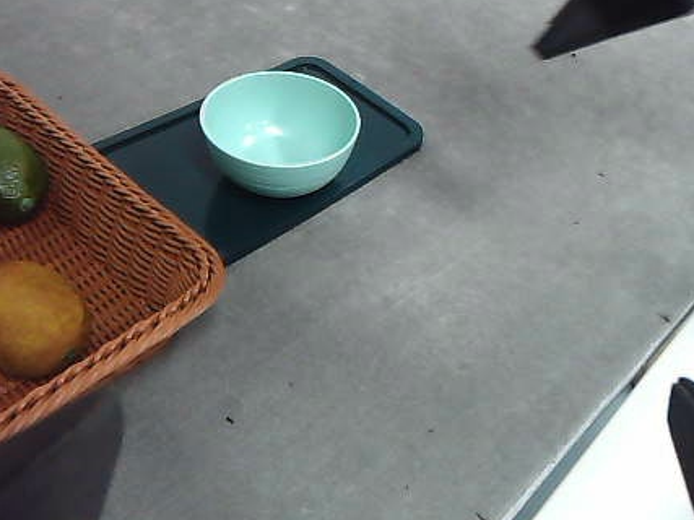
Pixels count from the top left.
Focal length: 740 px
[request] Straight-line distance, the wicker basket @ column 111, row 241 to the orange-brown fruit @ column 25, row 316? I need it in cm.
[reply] I get 9.0 cm.
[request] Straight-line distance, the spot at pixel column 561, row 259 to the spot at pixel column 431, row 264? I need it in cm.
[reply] I get 10.4 cm.
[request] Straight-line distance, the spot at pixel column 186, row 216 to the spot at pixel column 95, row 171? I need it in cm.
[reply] I get 8.1 cm.
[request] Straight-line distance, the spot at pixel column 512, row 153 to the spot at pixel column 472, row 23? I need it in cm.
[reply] I get 22.3 cm.
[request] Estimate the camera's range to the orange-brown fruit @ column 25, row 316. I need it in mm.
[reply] It's roughly 427 mm from the lens.
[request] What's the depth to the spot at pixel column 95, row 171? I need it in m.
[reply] About 0.501 m from the camera.
